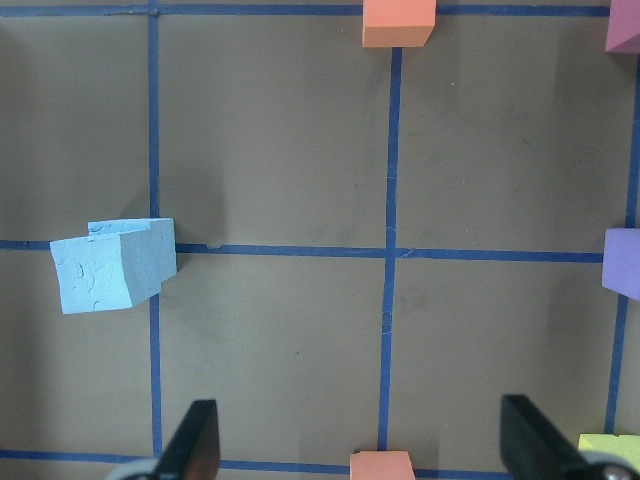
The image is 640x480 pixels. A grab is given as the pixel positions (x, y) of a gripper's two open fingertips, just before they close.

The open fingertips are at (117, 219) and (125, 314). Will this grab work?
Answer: Yes

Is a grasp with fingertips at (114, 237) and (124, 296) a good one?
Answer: No

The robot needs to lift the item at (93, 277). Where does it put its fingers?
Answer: [[115, 220], [117, 313]]

